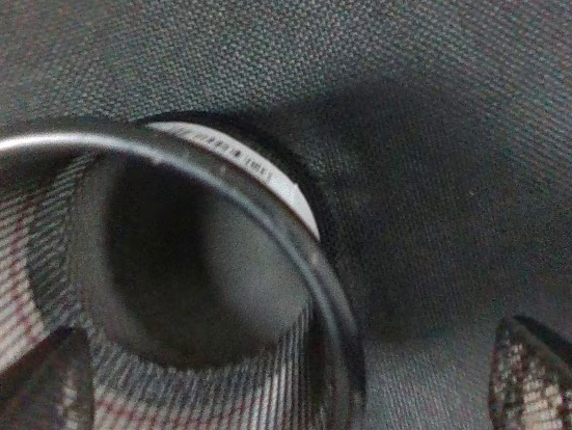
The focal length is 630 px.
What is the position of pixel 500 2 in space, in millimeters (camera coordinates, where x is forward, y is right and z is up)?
(184, 62, 61)

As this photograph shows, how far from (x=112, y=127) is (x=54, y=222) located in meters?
0.103

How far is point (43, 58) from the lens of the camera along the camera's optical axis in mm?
189

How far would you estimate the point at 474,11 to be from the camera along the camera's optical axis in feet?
0.606

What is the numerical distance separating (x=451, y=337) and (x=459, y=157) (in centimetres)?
5.9

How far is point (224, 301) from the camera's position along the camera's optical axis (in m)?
0.205

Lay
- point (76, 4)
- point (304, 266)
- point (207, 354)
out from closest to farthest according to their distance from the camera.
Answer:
1. point (304, 266)
2. point (76, 4)
3. point (207, 354)

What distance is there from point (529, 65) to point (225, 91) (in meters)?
0.090

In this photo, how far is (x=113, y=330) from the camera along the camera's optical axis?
0.201 meters

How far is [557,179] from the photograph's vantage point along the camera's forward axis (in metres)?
0.196

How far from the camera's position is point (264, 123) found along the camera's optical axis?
193mm

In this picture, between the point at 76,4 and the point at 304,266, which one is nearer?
the point at 304,266

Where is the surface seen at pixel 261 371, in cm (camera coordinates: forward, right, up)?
(19.4, -0.8, -4.8)

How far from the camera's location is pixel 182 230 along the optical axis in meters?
0.201

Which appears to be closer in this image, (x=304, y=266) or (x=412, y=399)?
(x=304, y=266)

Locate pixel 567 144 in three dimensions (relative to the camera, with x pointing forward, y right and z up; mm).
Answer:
(194, 85, 21)

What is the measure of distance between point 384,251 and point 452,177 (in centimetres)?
3.1

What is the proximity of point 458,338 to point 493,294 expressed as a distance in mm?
18

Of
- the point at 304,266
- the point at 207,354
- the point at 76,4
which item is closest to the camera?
the point at 304,266

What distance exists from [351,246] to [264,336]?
4.1 cm

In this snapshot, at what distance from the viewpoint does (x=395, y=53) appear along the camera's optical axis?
7.41 inches

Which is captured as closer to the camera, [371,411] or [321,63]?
[321,63]

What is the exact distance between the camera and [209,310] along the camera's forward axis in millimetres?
206
